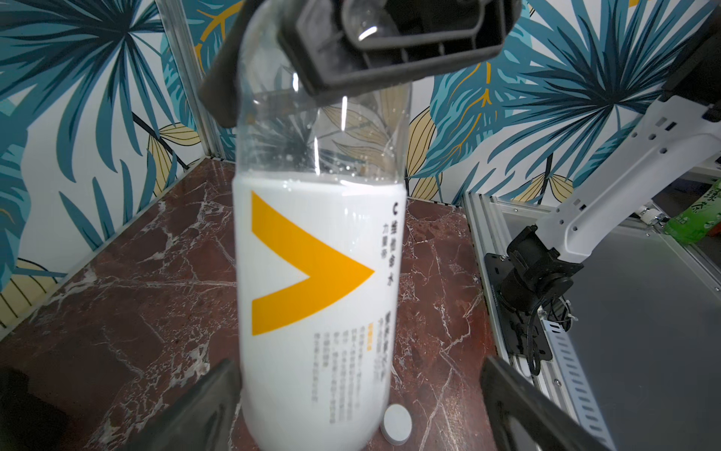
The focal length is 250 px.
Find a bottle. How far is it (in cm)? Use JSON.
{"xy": [319, 186], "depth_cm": 7.2}
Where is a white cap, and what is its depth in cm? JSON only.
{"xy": [396, 425], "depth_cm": 33.0}
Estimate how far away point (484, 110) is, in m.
0.570
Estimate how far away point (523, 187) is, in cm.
68.3
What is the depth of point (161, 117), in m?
0.572
